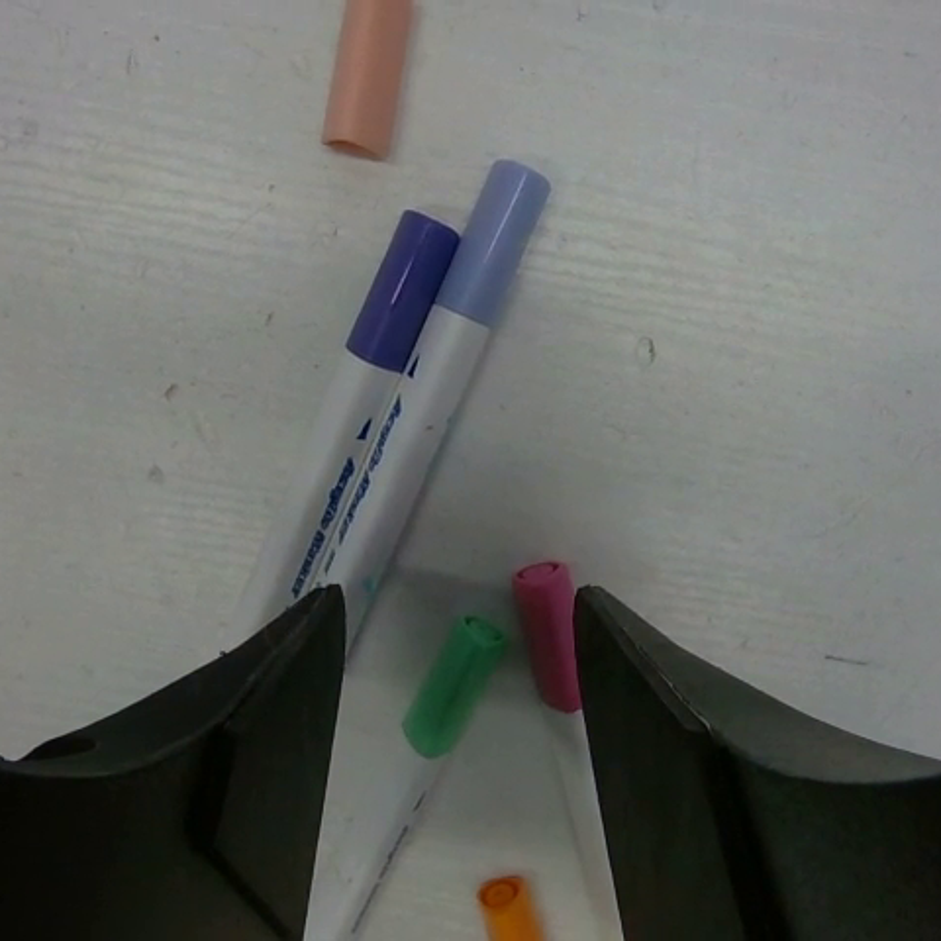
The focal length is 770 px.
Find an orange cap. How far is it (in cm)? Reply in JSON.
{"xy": [359, 122], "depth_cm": 14.5}
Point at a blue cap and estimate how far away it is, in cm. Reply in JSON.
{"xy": [420, 249], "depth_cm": 15.0}
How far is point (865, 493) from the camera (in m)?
0.165
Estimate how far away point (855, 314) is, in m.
0.157
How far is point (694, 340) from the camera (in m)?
0.159
